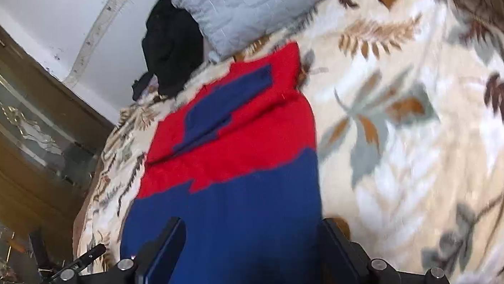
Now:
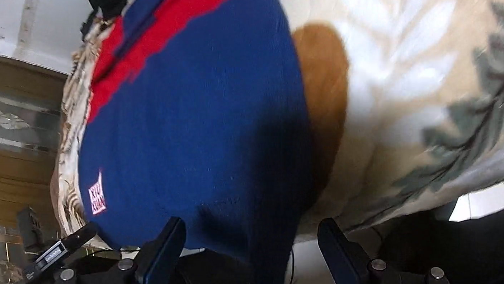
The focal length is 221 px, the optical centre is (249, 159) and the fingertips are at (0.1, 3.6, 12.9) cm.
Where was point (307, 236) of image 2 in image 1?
out of view
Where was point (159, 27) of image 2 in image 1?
[221, 150]
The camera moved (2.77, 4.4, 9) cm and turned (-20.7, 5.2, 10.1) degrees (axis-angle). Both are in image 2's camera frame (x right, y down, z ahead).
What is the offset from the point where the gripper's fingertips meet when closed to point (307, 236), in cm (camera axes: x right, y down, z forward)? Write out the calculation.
Match in image 1: out of view, so can't triangulate
Depth: about 13.2 cm
Right of the camera: about 3.7 cm
Down from the camera: about 4.9 cm
Offset = (right, down, depth) - fingertips = (3.7, 4.9, 13.2) - (0.1, 3.6, 12.9) = (3.6, 1.3, 0.3) cm
Is that point where the fingertips would close? maybe
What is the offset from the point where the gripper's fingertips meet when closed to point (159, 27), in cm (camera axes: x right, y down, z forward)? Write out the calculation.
Match in image 1: (221, 150)
Lens distortion: too large to triangulate
Depth: about 22.7 cm
Right of the camera: about -11.5 cm
Down from the camera: about -16.7 cm
Offset = (right, down, depth) - fingertips = (-11.5, -16.7, 22.7) - (0.1, 3.6, 12.9) = (-11.6, -20.3, 9.8) cm
Is that point where the fingertips would close? no
